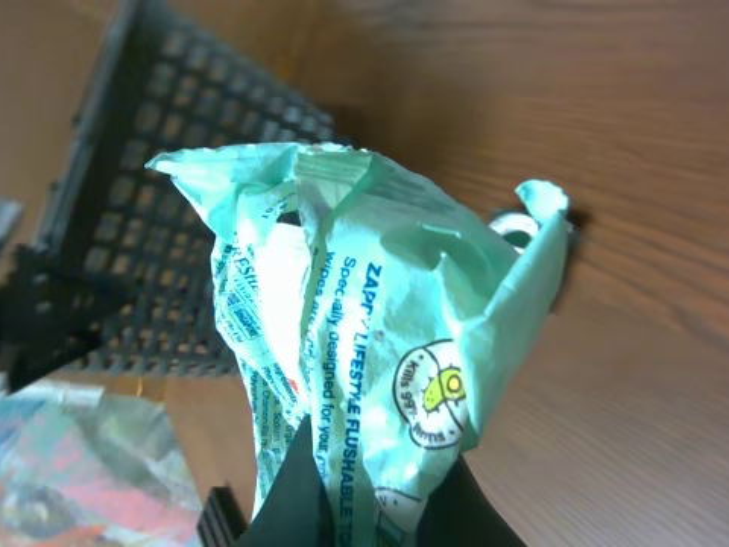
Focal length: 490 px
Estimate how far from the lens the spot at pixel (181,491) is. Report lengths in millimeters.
1019 millimeters
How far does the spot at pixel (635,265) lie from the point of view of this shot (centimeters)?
30.0 centimeters
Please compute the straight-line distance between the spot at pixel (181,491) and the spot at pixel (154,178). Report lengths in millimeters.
802 millimeters
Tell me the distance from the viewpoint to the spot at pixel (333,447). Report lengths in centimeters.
6.7 centimeters
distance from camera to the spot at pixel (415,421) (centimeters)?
6.5 centimeters
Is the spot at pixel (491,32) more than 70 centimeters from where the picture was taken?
no
